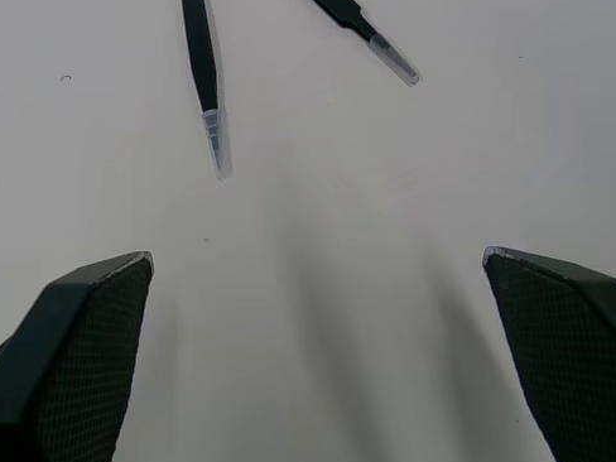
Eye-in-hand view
Input: What's the depth to the spot at (230, 239)? Answer in a sentence.
Output: I'd say 14.7 cm.
Input: What's the depth to the spot at (227, 120)? Answer in a sentence.
Output: I'd say 16.6 cm.
Input: What's the depth to the spot at (317, 349)? Answer in a sentence.
Output: I'd say 13.0 cm.
Input: What's the depth to the spot at (479, 443)? Answer in a sentence.
Output: I'd say 11.4 cm.
Input: What's the depth to the spot at (525, 280)? Answer in a sentence.
Output: I'd say 8.8 cm.
